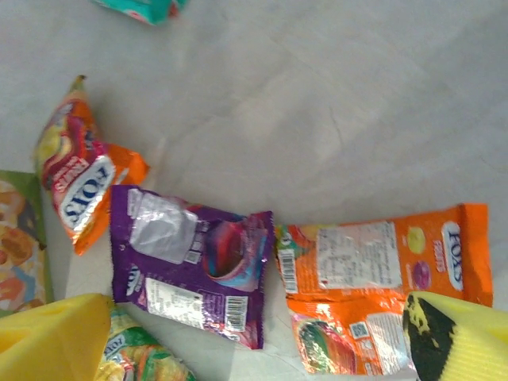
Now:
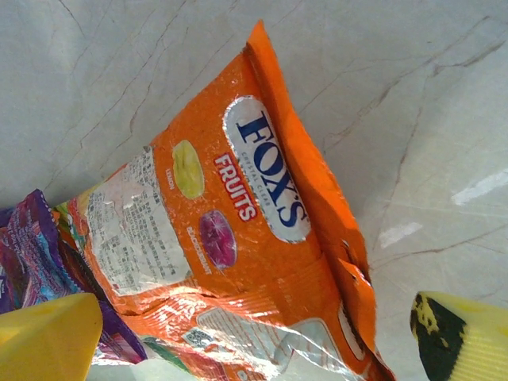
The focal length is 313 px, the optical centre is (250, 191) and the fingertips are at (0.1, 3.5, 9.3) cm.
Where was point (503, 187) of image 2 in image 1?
out of view
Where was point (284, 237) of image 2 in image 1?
[454, 285]
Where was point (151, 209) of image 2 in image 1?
[387, 249]
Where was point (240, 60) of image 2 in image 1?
[457, 208]
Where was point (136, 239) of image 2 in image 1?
[368, 260]
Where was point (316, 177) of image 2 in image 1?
[479, 266]
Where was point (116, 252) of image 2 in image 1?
[344, 263]
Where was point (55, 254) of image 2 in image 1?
[268, 251]
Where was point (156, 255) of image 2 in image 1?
[381, 272]
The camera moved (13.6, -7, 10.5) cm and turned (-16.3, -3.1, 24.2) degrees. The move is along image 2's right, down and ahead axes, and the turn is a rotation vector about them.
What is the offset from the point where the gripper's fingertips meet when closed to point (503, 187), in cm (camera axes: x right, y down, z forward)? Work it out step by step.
Match in image 1: out of view, so can't triangulate
Depth by eye ≈ 11.2 cm
Right of the camera ≈ 9.2 cm
Down from the camera ≈ -0.1 cm
Offset = (right, down, depth) − fingertips = (9.2, -0.1, 11.2) − (0.1, 3.5, 9.3) = (9.1, -3.6, 1.9) cm
Would the fingertips close on that exact spot? no
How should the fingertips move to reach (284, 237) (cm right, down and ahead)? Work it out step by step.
Match in image 1: (454, 285)
Lens distortion: small
Corrected for the turn = (454, 285) rotated by (16.3, 3.1, -24.2) degrees = (480, 100)
Parallax in x = 480 − 284 = 196 px
Pixels from centre = 480 − 250 = 230 px
Depth = (focal length × move right − pixels from centre × move ahead) / parallax = (313 × 13.6 − 230 × 10.5) / 196 = (4256.8 − 2415) / 196 = 1841.8 / 196 = 9.4 cm
Right of the camera = (x − centre x) × depth / focal length = (284 − 250) × 9.4 / 313 = 1.0 cm
Down from the camera = (y − centre y) × depth / focal length = (237 − 191) × 9.4 / 313 = 1.4 cm
Offset = (right, down, depth) − fingertips = (1.0, 1.4, 9.4) − (0.1, 3.5, 9.3) = (0.9, -2.1, 0.1) cm
Would the fingertips close on that exact spot? no
